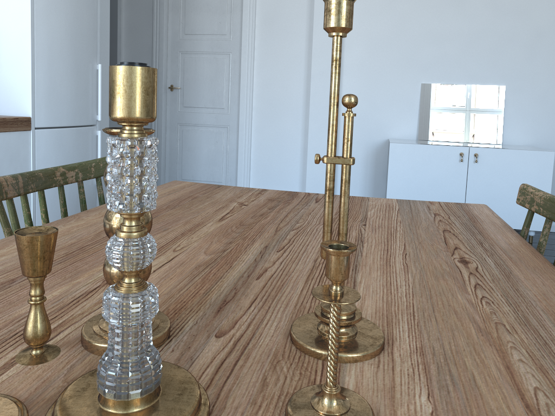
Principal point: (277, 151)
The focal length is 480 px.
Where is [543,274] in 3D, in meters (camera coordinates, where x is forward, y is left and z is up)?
(0.83, -0.46, -0.21)

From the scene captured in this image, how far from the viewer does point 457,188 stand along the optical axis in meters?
3.73

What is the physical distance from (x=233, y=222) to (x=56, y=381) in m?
0.67

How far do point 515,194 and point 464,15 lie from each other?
1597 mm

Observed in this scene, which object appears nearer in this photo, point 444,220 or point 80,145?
point 444,220

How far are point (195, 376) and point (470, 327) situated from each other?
358 millimetres

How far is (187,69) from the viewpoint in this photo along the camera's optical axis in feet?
15.6

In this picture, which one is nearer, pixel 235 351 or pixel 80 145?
pixel 235 351

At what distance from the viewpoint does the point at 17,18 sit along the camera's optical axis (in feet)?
8.22

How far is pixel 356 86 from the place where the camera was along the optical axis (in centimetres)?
438

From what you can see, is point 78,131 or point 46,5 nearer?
point 46,5

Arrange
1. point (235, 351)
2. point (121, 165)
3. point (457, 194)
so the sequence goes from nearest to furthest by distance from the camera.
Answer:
1. point (121, 165)
2. point (235, 351)
3. point (457, 194)

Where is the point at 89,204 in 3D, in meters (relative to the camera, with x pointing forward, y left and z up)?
(3.07, 1.21, -0.34)

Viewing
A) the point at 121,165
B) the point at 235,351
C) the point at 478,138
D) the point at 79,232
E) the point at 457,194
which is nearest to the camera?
the point at 121,165

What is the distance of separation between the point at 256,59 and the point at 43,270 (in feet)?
13.7

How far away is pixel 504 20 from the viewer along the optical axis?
160 inches

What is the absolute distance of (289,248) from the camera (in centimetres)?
94

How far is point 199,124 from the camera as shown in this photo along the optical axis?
4784mm

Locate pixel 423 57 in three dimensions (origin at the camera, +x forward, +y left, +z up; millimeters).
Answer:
(4234, -1291, 830)

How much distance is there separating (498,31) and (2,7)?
12.1 feet

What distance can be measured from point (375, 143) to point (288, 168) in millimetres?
849

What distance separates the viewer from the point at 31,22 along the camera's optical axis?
2.50m

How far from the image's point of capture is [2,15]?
2.52 metres
